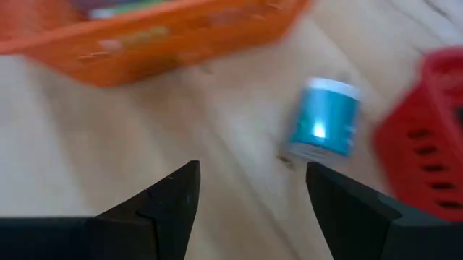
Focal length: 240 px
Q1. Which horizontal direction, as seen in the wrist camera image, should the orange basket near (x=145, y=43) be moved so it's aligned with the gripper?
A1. Right.

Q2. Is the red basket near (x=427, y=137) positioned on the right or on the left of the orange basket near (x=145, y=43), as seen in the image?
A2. Right.

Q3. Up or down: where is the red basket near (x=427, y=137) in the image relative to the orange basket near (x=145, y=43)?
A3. Down.

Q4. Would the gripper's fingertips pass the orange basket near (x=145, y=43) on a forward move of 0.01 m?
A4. Nope.

